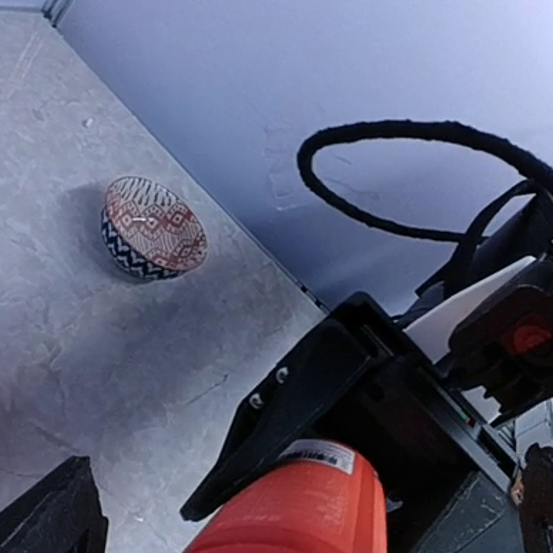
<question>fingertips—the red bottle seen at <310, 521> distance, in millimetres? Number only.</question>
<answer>14</answer>
